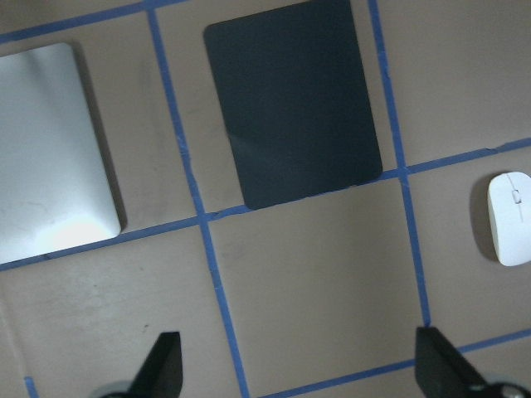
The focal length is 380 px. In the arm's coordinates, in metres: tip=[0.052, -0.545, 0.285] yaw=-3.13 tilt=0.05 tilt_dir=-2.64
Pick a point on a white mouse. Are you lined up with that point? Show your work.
White mouse: at (509, 188)
Going straight down, the gripper lands at: (268, 231)
Error right in the image ~ 0.286 m
Error up in the image ~ 0.046 m
Image right, in the arm's axes = (cos(yaw), sin(yaw)) = (cos(-3.13), sin(-3.13)) = (-1.000, -0.012)
Image up, in the arm's axes = (-sin(yaw), cos(yaw)) = (0.012, -1.000)
Move = error right * image right + error up * image up = 0.286 * (-1.000, -0.012) + 0.046 * (0.012, -1.000) = (-0.285, -0.049) m
Target = tip + move = (0.052, -0.545) + (-0.285, -0.049) = (-0.233, -0.594) m
Length of the move = sqrt((-0.285)**2 + (-0.049)**2) = 0.289 m
Lined up (within 0.02 m)? 0.289 >= 0.02, so no
